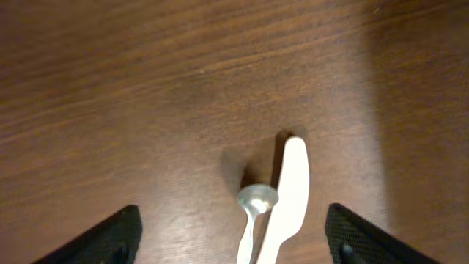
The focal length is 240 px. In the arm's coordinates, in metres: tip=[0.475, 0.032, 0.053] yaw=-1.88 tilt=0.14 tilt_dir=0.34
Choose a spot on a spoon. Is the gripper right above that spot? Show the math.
Spoon: pixel (254, 209)
Spot straight below the gripper: (241, 152)
Gap right in the picture ≈ 0.009 m
Gap up in the picture ≈ -0.036 m
Picture right, in the arm's axes = (cos(yaw), sin(yaw)) = (cos(-1.88), sin(-1.88)) = (-0.304, -0.953)
Picture up, in the arm's axes = (-sin(yaw), cos(yaw)) = (0.953, -0.304)
Move = gap right × picture right + gap up × picture up = 0.009 × (-0.304, -0.953) + (-0.036) × (0.953, -0.304) = (-0.037, 0.002) m
New position = tip + move = (0.475, 0.032) + (-0.037, 0.002) = (0.438, 0.034) m
Distance to move = √((-0.037)² + 0.002²) = 0.037 m
Lined up (within 0.02 m)? 0.037 ≥ 0.02, so no
